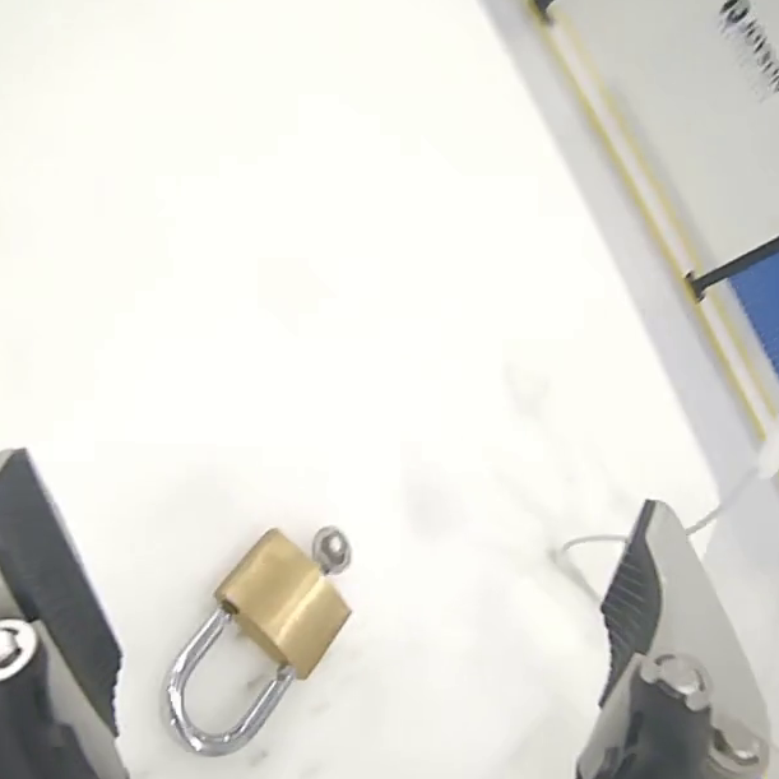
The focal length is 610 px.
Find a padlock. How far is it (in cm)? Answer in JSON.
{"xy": [281, 596], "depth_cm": 21.5}
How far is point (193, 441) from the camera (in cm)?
22.3
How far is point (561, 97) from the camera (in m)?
2.473
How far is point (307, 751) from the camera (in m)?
0.223
